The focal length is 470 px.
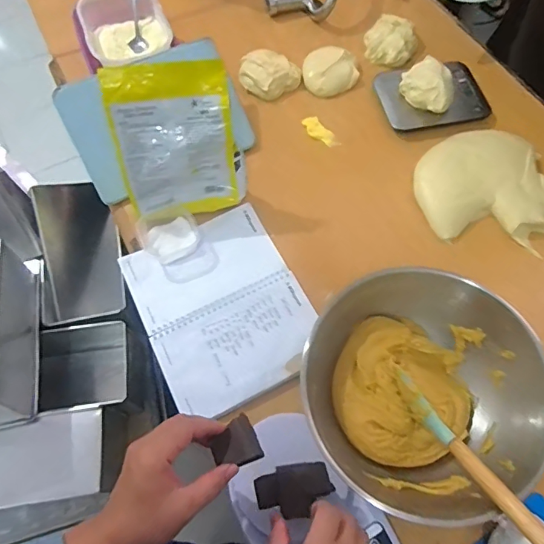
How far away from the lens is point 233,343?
61.2cm

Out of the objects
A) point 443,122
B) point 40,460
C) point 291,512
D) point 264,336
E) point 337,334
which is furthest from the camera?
point 443,122

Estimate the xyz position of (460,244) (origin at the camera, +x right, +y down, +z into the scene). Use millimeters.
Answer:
(294, -43, 715)

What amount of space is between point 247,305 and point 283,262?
0.269 ft

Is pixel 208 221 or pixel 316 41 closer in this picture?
pixel 208 221

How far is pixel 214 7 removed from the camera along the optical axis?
0.890 metres

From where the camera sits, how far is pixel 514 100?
0.783 m

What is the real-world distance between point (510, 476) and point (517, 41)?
887 millimetres

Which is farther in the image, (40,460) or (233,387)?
(40,460)

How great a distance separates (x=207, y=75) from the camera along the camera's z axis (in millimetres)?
583

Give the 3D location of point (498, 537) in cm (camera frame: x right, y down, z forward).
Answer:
(23.3, 27.4, 47.6)

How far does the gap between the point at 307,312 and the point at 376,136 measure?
36.0 cm

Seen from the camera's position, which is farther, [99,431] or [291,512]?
[99,431]

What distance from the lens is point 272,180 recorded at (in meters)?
0.830

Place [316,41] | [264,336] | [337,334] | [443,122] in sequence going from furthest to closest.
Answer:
[316,41] → [443,122] → [264,336] → [337,334]

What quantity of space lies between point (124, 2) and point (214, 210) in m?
0.436

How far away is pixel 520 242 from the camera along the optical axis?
671 millimetres

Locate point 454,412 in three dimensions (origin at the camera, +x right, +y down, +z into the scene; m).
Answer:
(0.211, 0.163, 0.536)

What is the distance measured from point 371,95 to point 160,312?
1.686ft

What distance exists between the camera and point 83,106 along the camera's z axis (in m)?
0.689

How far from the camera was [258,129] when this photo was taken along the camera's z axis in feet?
2.703

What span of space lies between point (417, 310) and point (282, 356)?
0.181 m

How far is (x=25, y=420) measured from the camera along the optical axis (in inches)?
27.35
